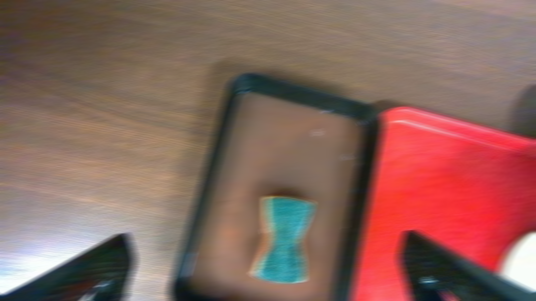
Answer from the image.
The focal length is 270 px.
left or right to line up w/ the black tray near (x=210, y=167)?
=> Left
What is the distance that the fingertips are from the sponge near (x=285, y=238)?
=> 213 millimeters
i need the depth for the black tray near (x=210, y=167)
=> 314 millimeters
